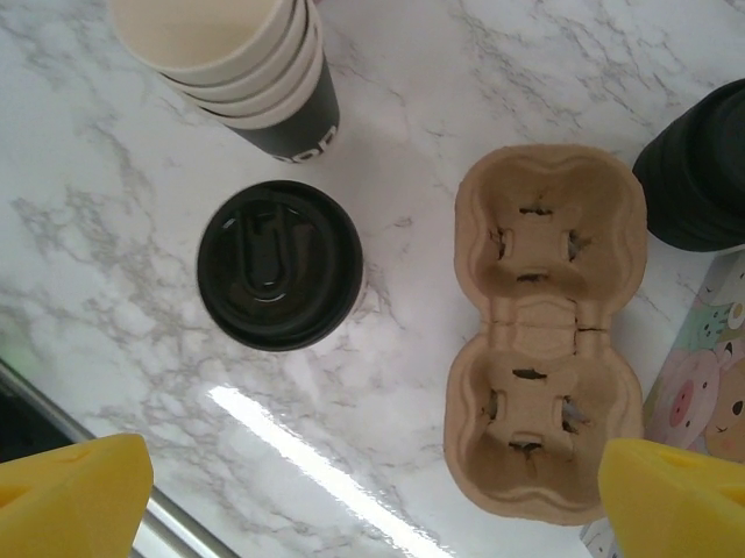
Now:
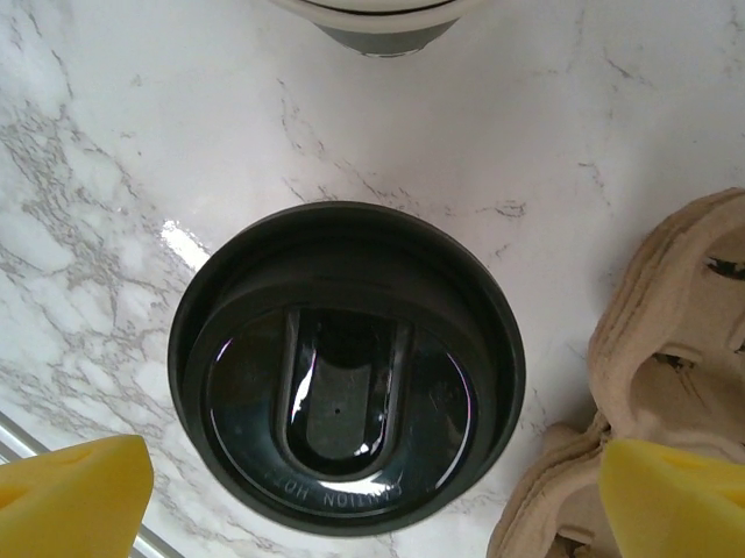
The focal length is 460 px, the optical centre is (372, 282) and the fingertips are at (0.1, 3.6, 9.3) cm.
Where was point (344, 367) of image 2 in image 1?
[261, 234]
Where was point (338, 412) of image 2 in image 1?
[264, 256]
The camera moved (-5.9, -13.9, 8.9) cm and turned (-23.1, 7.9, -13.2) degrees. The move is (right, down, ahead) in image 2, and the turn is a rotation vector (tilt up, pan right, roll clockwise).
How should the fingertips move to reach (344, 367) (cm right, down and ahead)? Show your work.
Match in image 1: (261, 234)
Lens distortion: small
Without the rotation = (261, 234) rotated by (23.1, -7.9, 13.2) degrees = (209, -19)
Parallax in y = -19 − 367 = -386 px
Pixels from centre = -19 − 282 = -301 px
Depth = (focal length × move down − pixels from centre × move ahead) / parallax = (460 × (-13.9) − (-301) × 8.9) / (-386) = (-6394 − (-2678.9)) / (-386) = -3715.1 / (-386) = 9.6 cm
Right of the camera = (x − centre x) × depth / focal length = (344 − 372) × 9.6 / 460 = -0.6 cm
Down from the camera = (y − centre y) × depth / focal length = (367 − 282) × 9.6 / 460 = 1.8 cm
Offset = (right, down, depth) − fingertips = (-0.6, 1.8, 9.6) − (0.1, 3.6, 9.3) = (-0.7, -1.8, 0.3) cm
Would the fingertips close on that exact spot? maybe
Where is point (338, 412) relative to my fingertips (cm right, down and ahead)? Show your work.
Match in image 1: (264, 256)
Lens distortion: small
Without the rotation = (264, 256) rotated by (23.1, -7.9, 13.2) degrees = (210, 11)
Parallax in y = 11 − 412 = -401 px
Pixels from centre = 11 − 282 = -271 px
Depth = (focal length × move down − pixels from centre × move ahead) / parallax = (460 × (-13.9) − (-271) × 8.9) / (-401) = (-6394 − (-2411.9)) / (-401) = -3982.1 / (-401) = 9.9 cm
Right of the camera = (x − centre x) × depth / focal length = (338 − 372) × 9.9 / 460 = -0.7 cm
Down from the camera = (y − centre y) × depth / focal length = (412 − 282) × 9.9 / 460 = 2.8 cm
Offset = (right, down, depth) − fingertips = (-0.7, 2.8, 9.9) − (0.1, 3.6, 9.3) = (-0.8, -0.8, 0.6) cm
Would the fingertips close on that exact spot? maybe
